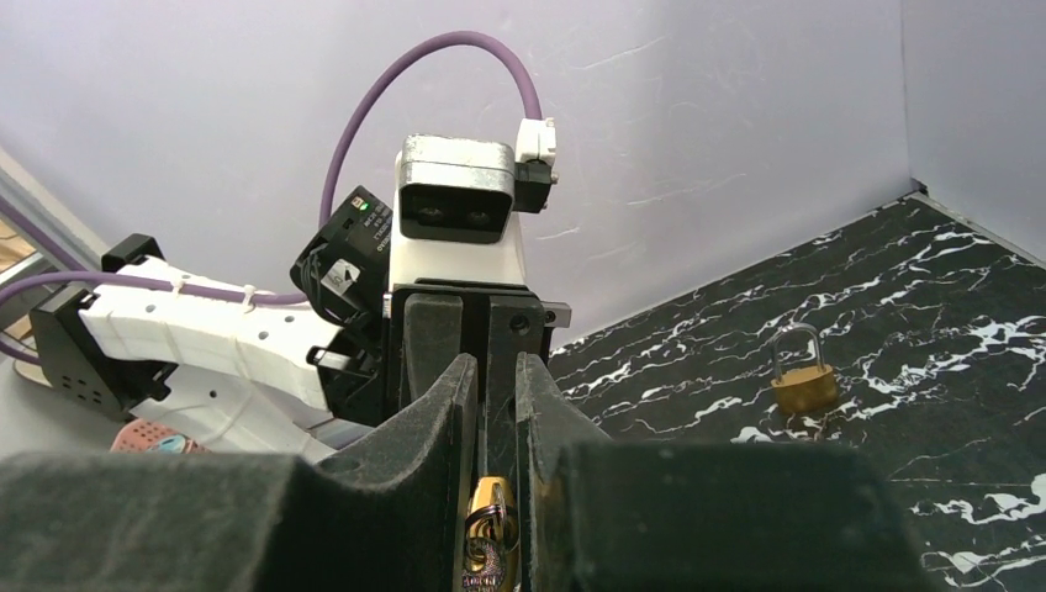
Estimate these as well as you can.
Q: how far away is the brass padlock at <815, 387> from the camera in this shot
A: approximately 0.521 metres
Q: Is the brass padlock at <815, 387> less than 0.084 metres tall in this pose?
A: yes
